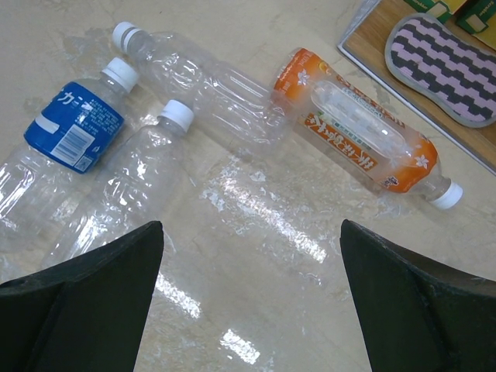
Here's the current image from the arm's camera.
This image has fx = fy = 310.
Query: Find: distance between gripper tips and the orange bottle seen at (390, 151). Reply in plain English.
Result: The orange bottle seen at (390, 151) is located 0.199 metres from the end effector's fingertips.
